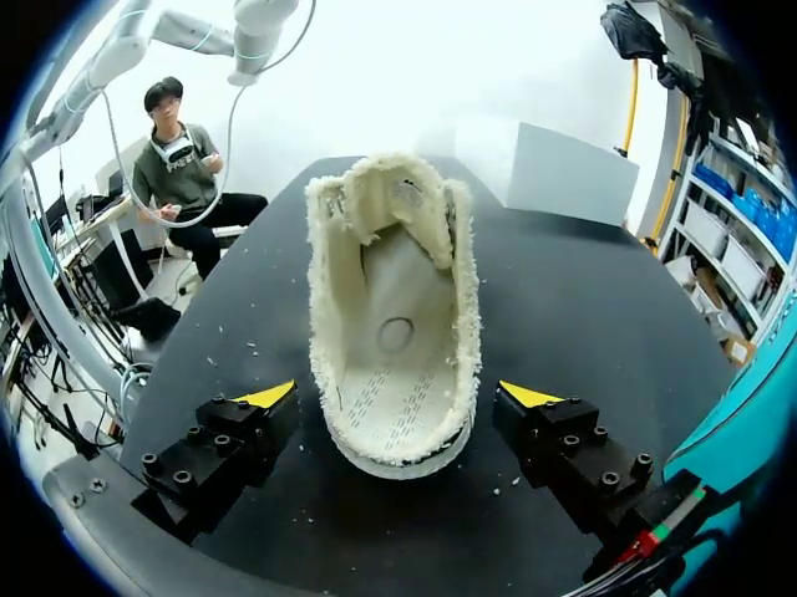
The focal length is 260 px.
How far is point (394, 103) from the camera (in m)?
1.185
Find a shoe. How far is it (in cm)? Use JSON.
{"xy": [421, 367], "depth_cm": 14.6}
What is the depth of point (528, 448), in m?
0.072
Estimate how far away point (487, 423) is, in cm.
13.2
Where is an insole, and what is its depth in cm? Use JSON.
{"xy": [396, 391], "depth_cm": 13.4}
